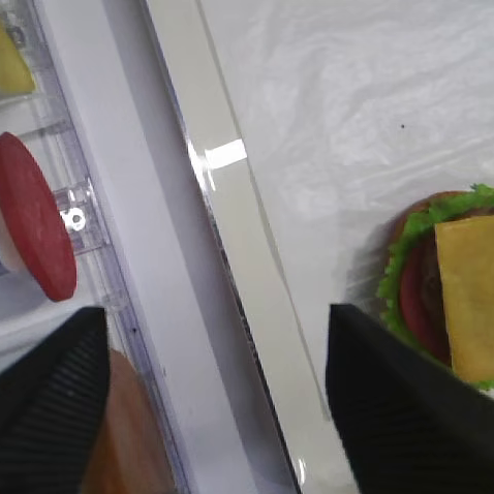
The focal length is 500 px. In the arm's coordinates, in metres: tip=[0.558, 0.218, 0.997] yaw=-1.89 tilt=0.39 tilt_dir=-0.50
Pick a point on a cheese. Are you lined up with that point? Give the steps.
Cheese: pixel (490, 255)
Going straight down, the gripper lands at: (192, 275)
Offset right in the picture ≈ 0.149 m
Offset up in the picture ≈ 0.014 m
Picture right, in the arm's axes = (cos(yaw), sin(yaw)) = (cos(-1.89), sin(-1.89)) = (-0.314, -0.949)
Picture up, in the arm's axes = (-sin(yaw), cos(yaw)) = (0.949, -0.314)
Move = offset right × picture right + offset up × picture up = 0.149 × (-0.314, -0.949) + 0.014 × (0.949, -0.314) = (-0.034, -0.146) m
Target = tip + move = (0.558, 0.218) + (-0.034, -0.146) = (0.524, 0.072) m
Distance to move = √((-0.034)² + (-0.146)²) = 0.150 m
Lined up (within 0.02 m)? 0.150 ≥ 0.02, so no
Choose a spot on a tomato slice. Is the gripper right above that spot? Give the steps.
Tomato slice: pixel (29, 209)
Going straight down, the gripper lands at: (192, 275)
Offset right in the picture ≈ -0.074 m
Offset up in the picture ≈ 0.037 m
Picture right, in the arm's axes = (cos(yaw), sin(yaw)) = (cos(-1.89), sin(-1.89)) = (-0.314, -0.949)
Picture up, in the arm's axes = (-sin(yaw), cos(yaw)) = (0.949, -0.314)
Move = offset right × picture right + offset up × picture up = -0.074 × (-0.314, -0.949) + 0.037 × (0.949, -0.314) = (0.058, 0.059) m
Target = tip + move = (0.558, 0.218) + (0.058, 0.059) = (0.616, 0.277) m
Distance to move = √(0.058² + 0.059²) = 0.083 m
Lined up (within 0.02 m)? 0.083 ≥ 0.02, so no
